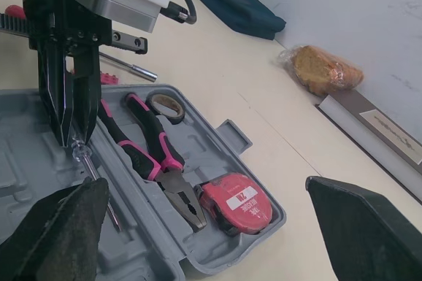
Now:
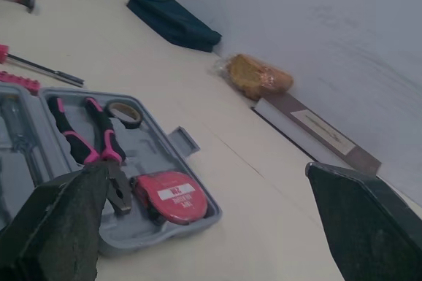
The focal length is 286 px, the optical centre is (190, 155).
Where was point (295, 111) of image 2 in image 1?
[364, 111]
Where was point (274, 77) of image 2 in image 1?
[344, 72]
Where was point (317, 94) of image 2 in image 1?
[389, 93]
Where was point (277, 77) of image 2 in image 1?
[347, 72]
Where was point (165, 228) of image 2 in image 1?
[241, 241]
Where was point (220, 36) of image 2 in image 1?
[285, 22]
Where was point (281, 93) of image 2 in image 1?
[348, 89]
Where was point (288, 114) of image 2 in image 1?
[356, 114]
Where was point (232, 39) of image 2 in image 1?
[297, 27]
